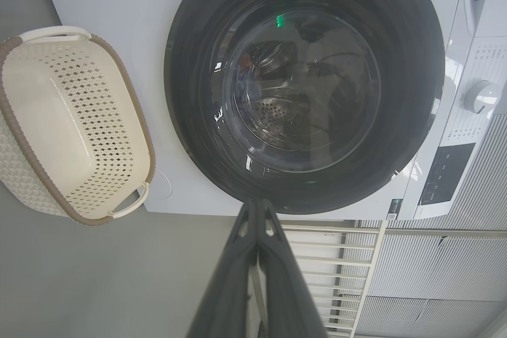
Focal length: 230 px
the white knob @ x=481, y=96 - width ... 0.045 meters
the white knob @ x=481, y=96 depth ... 0.348 meters
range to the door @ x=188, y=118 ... 0.423 meters
